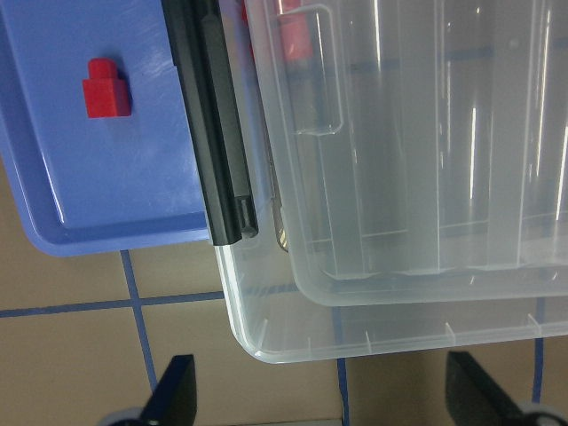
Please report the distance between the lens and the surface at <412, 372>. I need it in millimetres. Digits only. 506
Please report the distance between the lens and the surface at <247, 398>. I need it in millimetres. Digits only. 525
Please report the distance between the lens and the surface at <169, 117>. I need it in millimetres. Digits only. 436
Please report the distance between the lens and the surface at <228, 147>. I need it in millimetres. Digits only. 272
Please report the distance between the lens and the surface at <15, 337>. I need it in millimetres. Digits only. 515
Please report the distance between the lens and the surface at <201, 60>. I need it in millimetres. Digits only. 256
